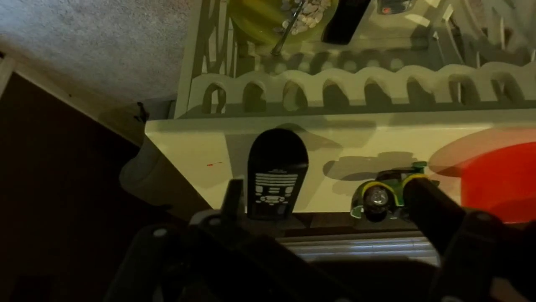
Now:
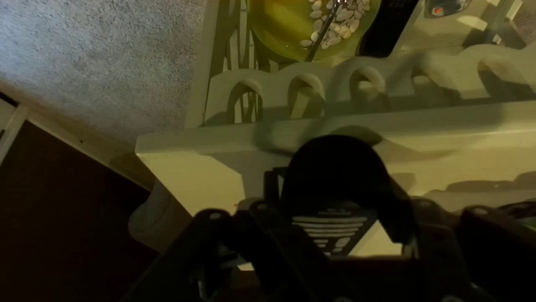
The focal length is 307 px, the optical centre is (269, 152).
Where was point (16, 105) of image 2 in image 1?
[2, 56]
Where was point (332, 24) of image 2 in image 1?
[300, 15]
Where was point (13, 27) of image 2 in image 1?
out of view
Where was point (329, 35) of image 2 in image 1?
[297, 24]
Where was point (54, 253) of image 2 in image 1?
[49, 201]
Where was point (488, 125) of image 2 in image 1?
[347, 126]
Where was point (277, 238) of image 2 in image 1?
on the gripper
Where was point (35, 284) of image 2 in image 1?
[34, 228]
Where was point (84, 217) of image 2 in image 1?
[77, 169]
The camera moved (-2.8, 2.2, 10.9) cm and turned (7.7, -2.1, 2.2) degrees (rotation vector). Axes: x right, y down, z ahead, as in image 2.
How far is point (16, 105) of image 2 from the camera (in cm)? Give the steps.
In image 1: (2, 56)
Lens distortion: small
With the camera's turn undone = (2, 56) rotated by (-7.7, 2.1, -2.2) degrees = (26, 111)
Disparity in x = 26 - 16 = 10 px
Pixels from centre = 26 - 269 = -243 px
Depth = (focal length * move right - pixels from centre * move ahead) / disparity = (307 * (-2.8) - (-243) * 10.9) / 10 = (-859.6 - (-2648.7)) / 10 = 1789.1 / 10 = 178.9 cm
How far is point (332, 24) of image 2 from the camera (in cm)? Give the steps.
In image 1: (300, 15)
Lens distortion: small
With the camera's turn undone = (300, 15) rotated by (-7.7, 2.1, -2.2) degrees = (305, 60)
Disparity in y = 60 - 24 = 36 px
Pixels from centre = 60 - 152 = -92 px
Depth = (focal length * move down - pixels from centre * move ahead) / disparity = (307 * 2.2 - (-92) * 10.9) / 36 = (675.4 - (-1002.8)) / 36 = 1678.2 / 36 = 46.6 cm
